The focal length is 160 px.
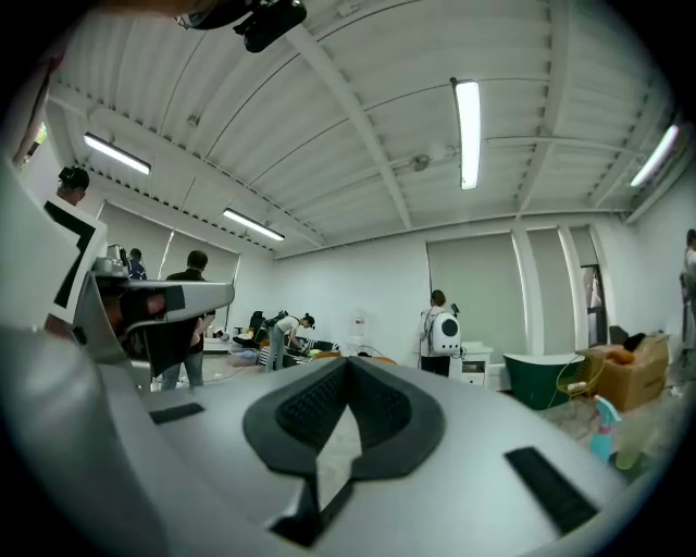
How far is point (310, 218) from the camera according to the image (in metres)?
2.828

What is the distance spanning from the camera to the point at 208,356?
256.3 centimetres

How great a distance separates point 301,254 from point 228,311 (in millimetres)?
2316

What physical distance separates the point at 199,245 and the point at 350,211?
11.482 feet

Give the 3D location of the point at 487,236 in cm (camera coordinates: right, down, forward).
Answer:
(228.8, -65.3, 218.9)

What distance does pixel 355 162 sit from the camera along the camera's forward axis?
1.658 m

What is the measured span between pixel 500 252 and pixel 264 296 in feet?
17.144

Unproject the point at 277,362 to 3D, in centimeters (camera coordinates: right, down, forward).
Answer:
(-118.3, 144.6, 242.9)

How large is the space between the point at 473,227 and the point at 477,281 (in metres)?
0.890

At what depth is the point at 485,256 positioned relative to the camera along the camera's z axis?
215.8 centimetres

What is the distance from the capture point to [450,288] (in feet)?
7.660

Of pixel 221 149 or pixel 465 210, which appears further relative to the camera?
pixel 465 210

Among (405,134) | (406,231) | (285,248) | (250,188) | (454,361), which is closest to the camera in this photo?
(405,134)

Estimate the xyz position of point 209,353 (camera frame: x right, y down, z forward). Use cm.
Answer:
(-297.5, 164.1, 268.5)

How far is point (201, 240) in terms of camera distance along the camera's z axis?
9.822ft

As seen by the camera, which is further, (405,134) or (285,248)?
(285,248)

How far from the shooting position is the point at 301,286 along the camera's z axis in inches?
148.38

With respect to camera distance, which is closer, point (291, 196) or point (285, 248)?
point (291, 196)

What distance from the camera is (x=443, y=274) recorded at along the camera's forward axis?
244.6cm

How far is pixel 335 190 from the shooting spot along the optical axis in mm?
2139

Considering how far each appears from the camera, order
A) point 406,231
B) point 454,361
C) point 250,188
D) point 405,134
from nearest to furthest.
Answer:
1. point 405,134
2. point 454,361
3. point 250,188
4. point 406,231

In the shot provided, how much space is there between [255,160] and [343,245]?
227.9 cm

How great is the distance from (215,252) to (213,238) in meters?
0.366
